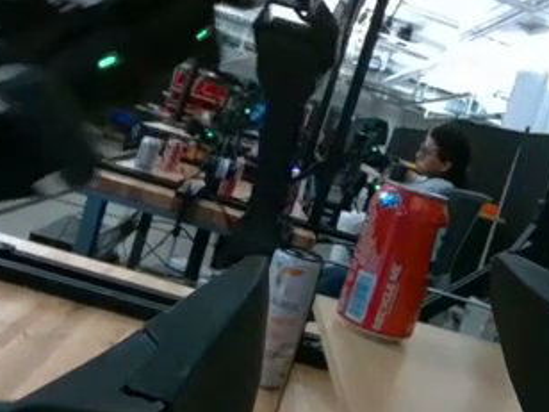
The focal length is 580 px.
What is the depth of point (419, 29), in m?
5.269
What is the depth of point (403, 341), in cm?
47.1
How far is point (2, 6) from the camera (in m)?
0.276
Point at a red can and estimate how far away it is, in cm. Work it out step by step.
Pixel: (384, 293)
Edge pixels: (371, 332), (416, 191)
Span in pixels = √((416 - 371)² + (332 - 191)²) = 148 px
Actual span ≈ 11.7 cm
Distance = focal length × actual span / span in pixels = 580 × 11.7 / 148 = 45.9 cm
